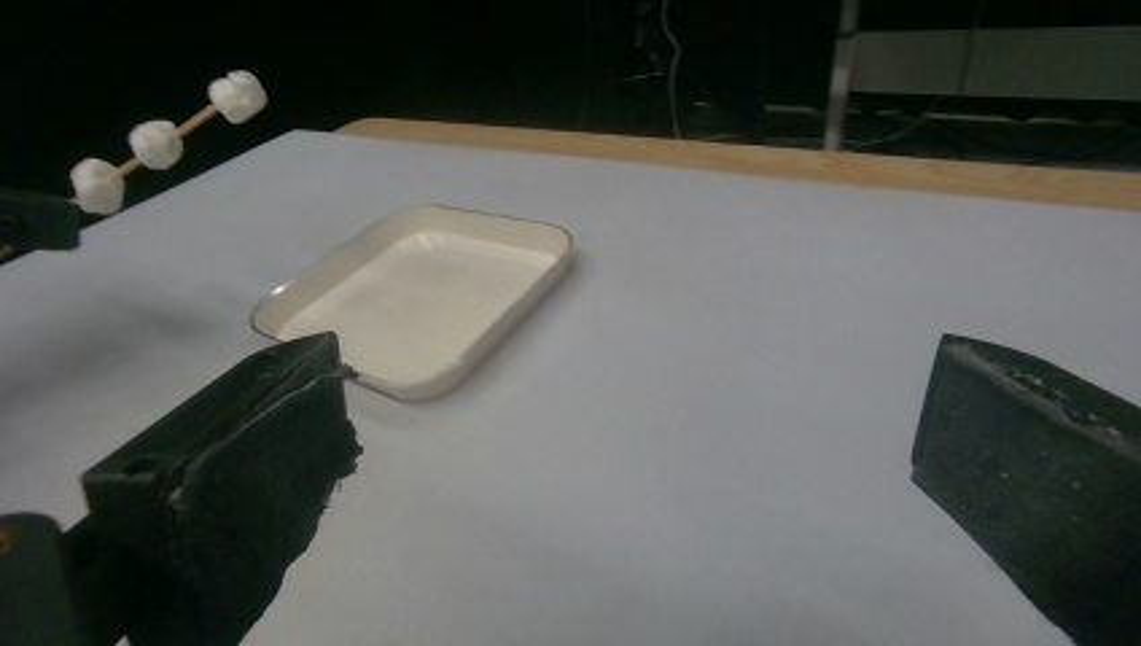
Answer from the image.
If this photo were cropped to just its left half, would most of the top marshmallow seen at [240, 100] survive the crop?
(A) no
(B) yes
B

From the camera's own point of view, is the top marshmallow toward its left or right?
(A) left
(B) right
A

